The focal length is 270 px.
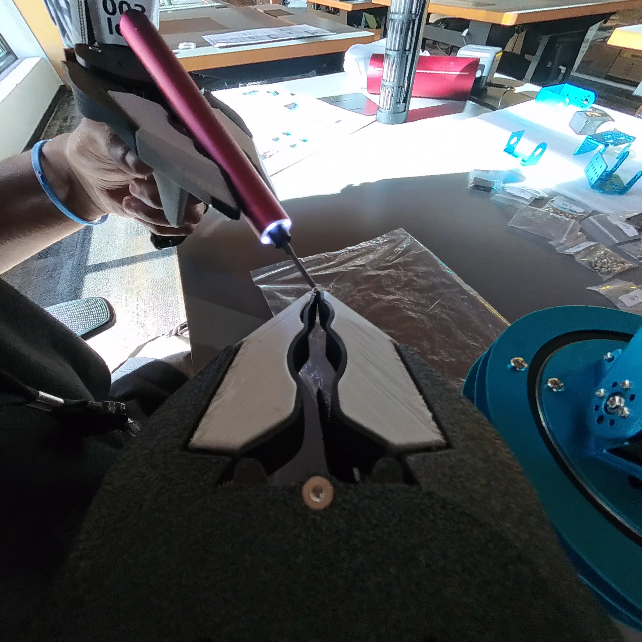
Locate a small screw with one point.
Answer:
(314, 289)

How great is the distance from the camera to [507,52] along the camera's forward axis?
165.3cm

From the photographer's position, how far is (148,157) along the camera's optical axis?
143 millimetres

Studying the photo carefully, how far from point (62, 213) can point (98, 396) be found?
0.176 m

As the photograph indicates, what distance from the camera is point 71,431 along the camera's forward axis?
0.604 ft

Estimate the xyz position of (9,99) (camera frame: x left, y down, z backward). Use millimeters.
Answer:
(2582, -1838, -2235)

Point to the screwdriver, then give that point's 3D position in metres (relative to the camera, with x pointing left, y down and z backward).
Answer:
(205, 128), at (0.063, -0.104, -0.146)

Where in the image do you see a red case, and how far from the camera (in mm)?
[424, 76], 510 mm

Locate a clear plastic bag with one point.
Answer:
(382,278)

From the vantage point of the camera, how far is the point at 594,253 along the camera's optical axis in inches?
10.32

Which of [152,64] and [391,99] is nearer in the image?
[152,64]

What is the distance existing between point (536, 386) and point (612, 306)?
0.195 meters

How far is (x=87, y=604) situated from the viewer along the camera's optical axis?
1.54 inches

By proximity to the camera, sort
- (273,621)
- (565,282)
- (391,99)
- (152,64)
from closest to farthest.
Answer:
(273,621), (152,64), (565,282), (391,99)

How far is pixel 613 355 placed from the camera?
10.4 centimetres

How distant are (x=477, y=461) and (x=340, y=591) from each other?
0.039 metres

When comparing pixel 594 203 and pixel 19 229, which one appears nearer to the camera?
pixel 19 229

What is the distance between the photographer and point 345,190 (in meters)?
0.349

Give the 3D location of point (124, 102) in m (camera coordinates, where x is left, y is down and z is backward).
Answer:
(0.107, -0.119, -0.147)

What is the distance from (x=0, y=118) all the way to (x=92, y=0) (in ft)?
10.814

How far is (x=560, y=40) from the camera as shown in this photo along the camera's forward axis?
1495 mm
